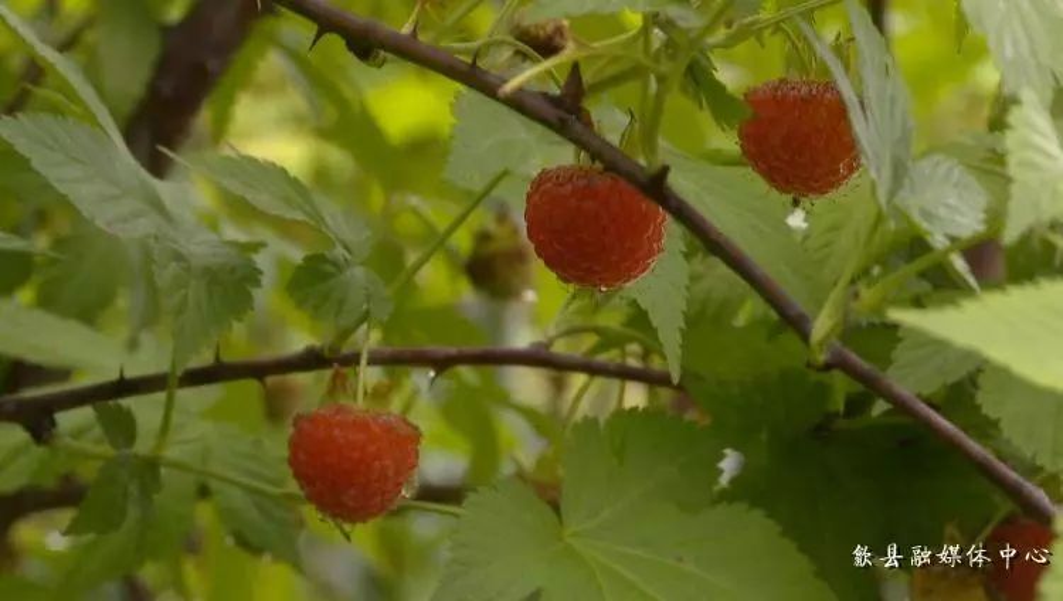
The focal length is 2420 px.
The range from the camera to the ripe red raspberry on branch at column 593, row 226 is 27.8 cm.
Comparing how far the spot at pixel column 196, row 58 and the spot at pixel column 141, row 474 are from the camera, the farther is the spot at pixel column 196, row 58.
Looking through the camera, the green leaf at column 282, row 197 is about 30.8 cm away.
Going straight from the ripe red raspberry on branch at column 593, row 226 to the green leaf at column 282, row 197 covers 4.9 cm.
